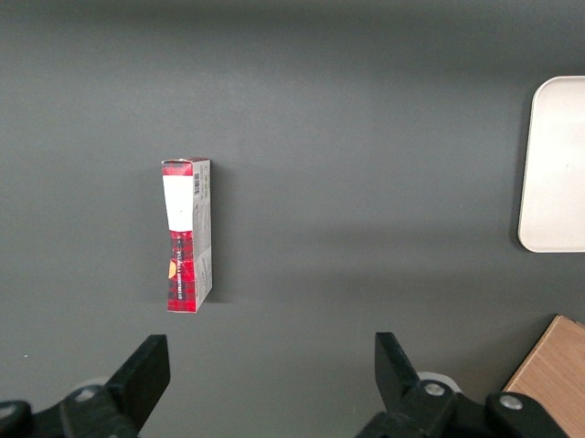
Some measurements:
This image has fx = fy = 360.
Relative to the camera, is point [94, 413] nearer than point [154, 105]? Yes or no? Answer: Yes
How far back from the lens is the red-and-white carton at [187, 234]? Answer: Approx. 17.6 inches
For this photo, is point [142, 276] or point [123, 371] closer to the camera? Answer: Point [123, 371]
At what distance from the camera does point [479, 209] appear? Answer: Approx. 21.3 inches
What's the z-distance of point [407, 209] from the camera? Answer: Approx. 21.2 inches
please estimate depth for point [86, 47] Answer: Approx. 19.3 inches
